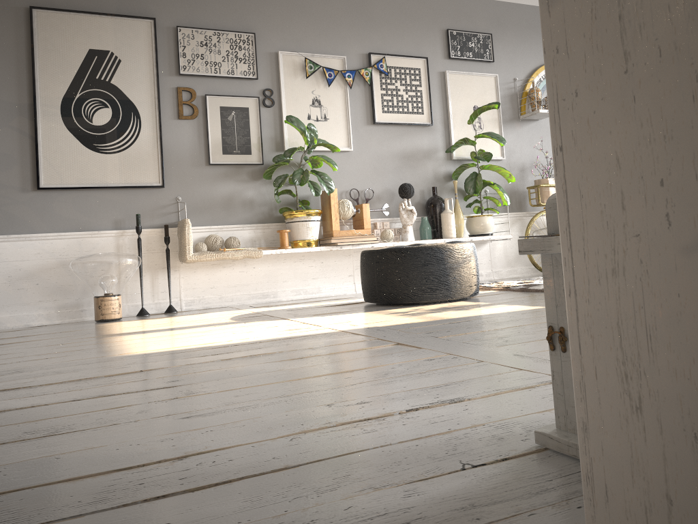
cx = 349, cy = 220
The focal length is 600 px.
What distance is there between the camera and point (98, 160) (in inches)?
163

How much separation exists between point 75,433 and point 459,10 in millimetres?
5176

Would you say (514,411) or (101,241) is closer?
(514,411)

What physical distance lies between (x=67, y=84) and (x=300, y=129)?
1.61m

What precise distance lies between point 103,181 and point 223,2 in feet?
5.41

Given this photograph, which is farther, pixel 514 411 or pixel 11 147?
pixel 11 147

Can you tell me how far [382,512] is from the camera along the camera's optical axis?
73 cm

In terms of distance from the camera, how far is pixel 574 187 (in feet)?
1.82

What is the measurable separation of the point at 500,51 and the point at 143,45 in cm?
324

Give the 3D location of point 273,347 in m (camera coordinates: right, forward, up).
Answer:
(-0.27, 2.18, -0.46)

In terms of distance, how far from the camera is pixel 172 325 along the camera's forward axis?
3264 mm

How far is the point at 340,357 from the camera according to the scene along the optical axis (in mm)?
1894

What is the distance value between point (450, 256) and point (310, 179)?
5.56 ft

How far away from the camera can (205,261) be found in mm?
4114

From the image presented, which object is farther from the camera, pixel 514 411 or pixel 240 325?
pixel 240 325

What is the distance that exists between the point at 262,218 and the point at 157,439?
3.54 m

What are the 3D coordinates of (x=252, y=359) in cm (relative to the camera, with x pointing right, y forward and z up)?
(-31, 197, -45)

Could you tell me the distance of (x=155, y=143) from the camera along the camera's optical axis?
14.1ft

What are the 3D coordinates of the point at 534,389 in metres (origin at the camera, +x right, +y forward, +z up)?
(0.40, 1.30, -0.36)

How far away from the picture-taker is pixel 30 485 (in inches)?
36.2

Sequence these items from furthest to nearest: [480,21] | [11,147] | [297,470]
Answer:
1. [480,21]
2. [11,147]
3. [297,470]

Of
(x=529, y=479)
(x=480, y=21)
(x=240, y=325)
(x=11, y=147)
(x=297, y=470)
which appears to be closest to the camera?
(x=529, y=479)

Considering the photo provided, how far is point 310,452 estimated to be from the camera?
984 mm
